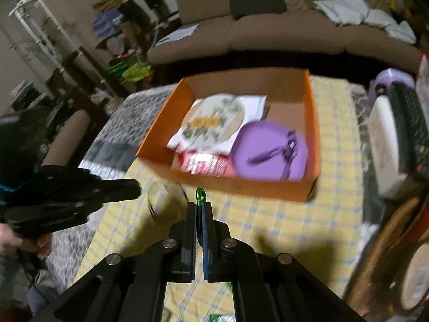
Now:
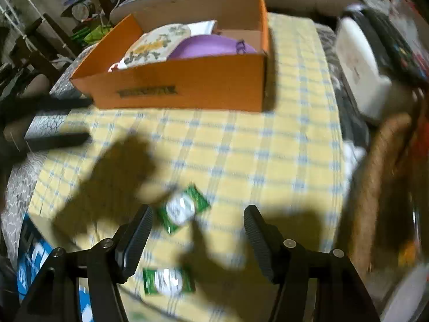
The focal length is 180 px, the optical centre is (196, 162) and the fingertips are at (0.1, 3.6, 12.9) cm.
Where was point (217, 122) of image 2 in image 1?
[271, 210]
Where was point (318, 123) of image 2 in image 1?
[345, 209]
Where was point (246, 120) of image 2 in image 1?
[293, 209]
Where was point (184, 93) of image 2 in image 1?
[247, 188]
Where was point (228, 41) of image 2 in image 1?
[279, 128]
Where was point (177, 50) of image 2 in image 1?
[236, 142]
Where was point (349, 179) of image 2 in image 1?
[361, 253]
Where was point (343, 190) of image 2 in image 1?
[354, 262]
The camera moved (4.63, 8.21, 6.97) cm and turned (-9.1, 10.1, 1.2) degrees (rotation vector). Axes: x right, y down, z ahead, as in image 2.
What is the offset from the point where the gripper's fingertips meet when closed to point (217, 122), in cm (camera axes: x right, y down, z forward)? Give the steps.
Same point in image 1: (271, 210)
Lens distortion: too large to triangulate
Depth ≈ 22.5 cm
Right of the camera = (x - centre x) · depth / focal length = (217 - 196) · 22.5 / 180 = 2.6 cm
Down from the camera = (y - centre y) · depth / focal length = (122 - 162) · 22.5 / 180 = -5.0 cm
Offset = (right, down, depth) - fingertips = (2.6, -5.0, 22.5) - (0.1, 3.6, 12.9) = (2.5, -8.6, 9.6) cm
Would the fingertips close on that exact spot? no
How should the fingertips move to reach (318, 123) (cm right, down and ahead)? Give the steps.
Same point in image 1: (345, 209)
Lens distortion: too large to triangulate
Depth ≈ 18.4 cm
Right of the camera ≈ 15.3 cm
Down from the camera ≈ -4.8 cm
Offset = (right, down, depth) - fingertips = (15.3, -4.8, 18.4) - (0.1, 3.6, 12.9) = (15.2, -8.4, 5.5) cm
Would the fingertips close on that exact spot? no
